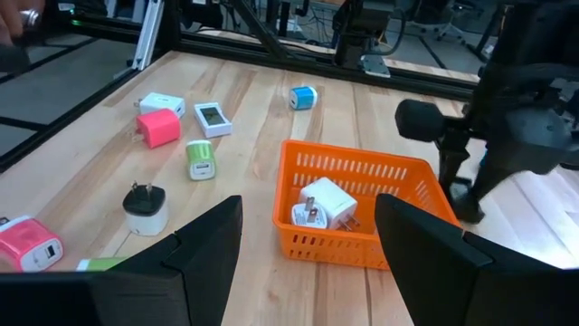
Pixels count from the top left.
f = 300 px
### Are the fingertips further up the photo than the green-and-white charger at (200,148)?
nope

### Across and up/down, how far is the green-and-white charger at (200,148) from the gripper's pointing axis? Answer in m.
left 0.106 metres / down 0.045 metres

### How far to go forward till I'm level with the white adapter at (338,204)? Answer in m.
about 0.154 metres

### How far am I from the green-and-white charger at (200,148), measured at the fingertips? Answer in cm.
about 23.7 centimetres

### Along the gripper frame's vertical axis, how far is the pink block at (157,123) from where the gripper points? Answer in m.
down 0.025 metres

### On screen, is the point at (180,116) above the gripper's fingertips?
yep

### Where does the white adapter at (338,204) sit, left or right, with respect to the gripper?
right

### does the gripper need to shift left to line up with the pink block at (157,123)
yep

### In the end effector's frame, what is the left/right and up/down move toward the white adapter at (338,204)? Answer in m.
right 0.038 metres / down 0.083 metres

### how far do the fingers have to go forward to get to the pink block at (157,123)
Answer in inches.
about 9.4 inches

